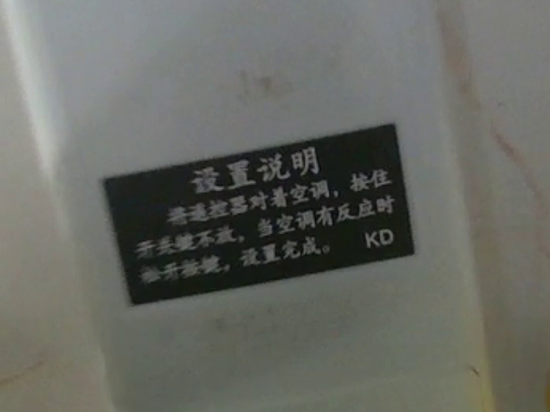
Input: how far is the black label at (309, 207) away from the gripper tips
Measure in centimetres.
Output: About 3.0 centimetres.
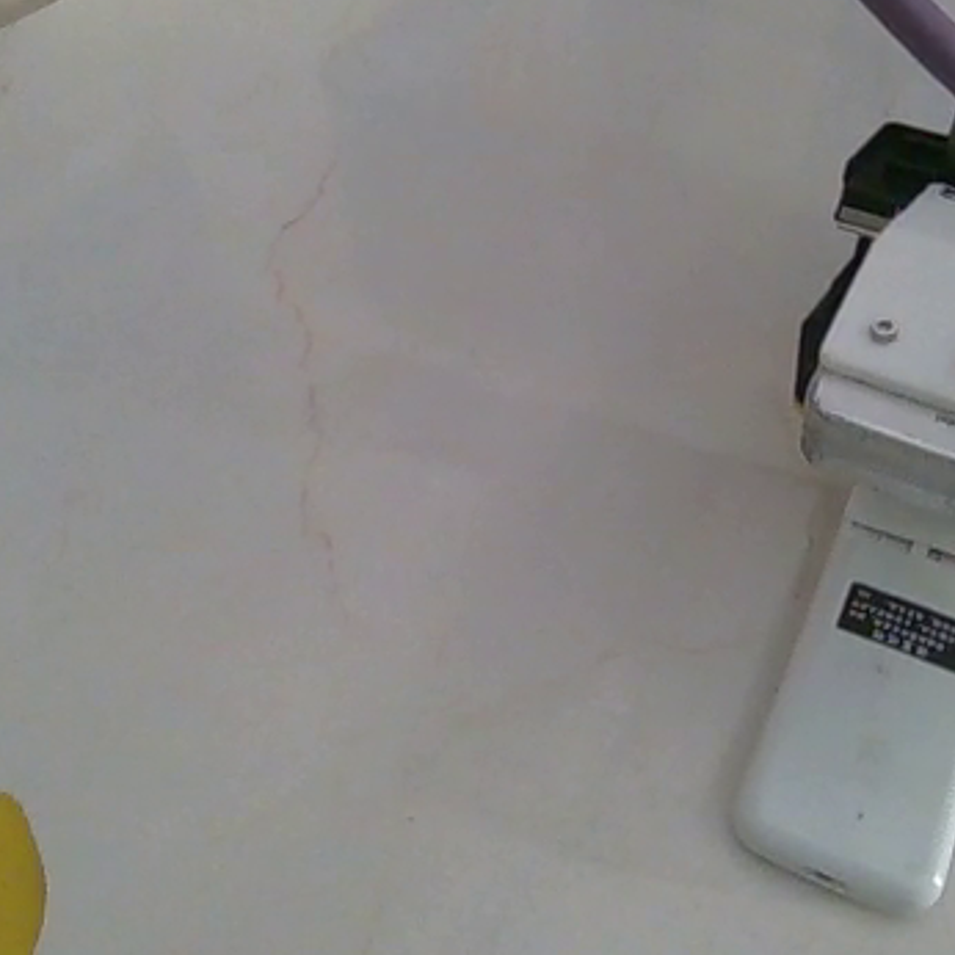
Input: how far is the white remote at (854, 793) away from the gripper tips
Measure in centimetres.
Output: About 21.0 centimetres.
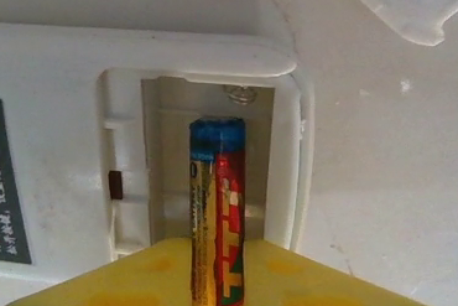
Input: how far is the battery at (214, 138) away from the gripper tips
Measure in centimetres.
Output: About 2.6 centimetres.
